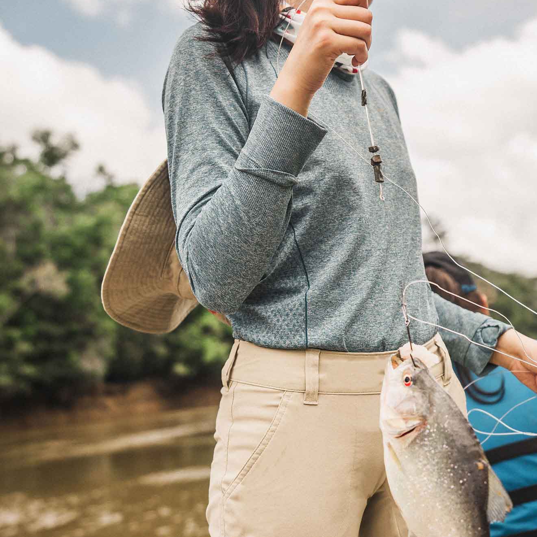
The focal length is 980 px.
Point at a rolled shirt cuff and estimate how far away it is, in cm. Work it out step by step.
Position in the image: (280, 140)
Opposite edges: (237, 168), (314, 118)
Size in the image = sqrt((314 - 237)^2 + (168 - 118)^2) = 92 px
Physical size: about 9.1 cm
Distance from the camera = focal length * physical size / size in the image = 980 * 9.1 / 92 = 96.9 cm
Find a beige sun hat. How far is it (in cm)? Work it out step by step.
Position in the image: (149, 265)
Opposite edges: (147, 331), (166, 159)
Size in the image = sqrt((166 - 147)^2 + (331 - 159)^2) = 173 px
Physical size: about 21.8 cm
Distance from the camera = focal length * physical size / size in the image = 980 * 21.8 / 173 = 123.5 cm
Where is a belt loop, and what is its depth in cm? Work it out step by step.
Position in the image: (311, 376)
Opposite edges: (310, 404), (313, 347)
Size in the image = sqrt((313 - 310)^2 + (404 - 347)^2) = 57 px
Physical size: about 6.1 cm
Distance from the camera = focal length * physical size / size in the image = 980 * 6.1 / 57 = 104.9 cm
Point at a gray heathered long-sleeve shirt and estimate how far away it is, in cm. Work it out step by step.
Position in the image: (299, 210)
Opposite edges: (173, 54), (475, 372)
Size in the image = sqrt((475 - 173)^2 + (372 - 54)^2) = 439 px
Physical size: about 48.7 cm
Distance from the camera = focal length * physical size / size in the image = 980 * 48.7 / 439 = 108.7 cm
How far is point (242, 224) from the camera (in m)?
0.964
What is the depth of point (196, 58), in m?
1.107
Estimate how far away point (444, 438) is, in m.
0.978
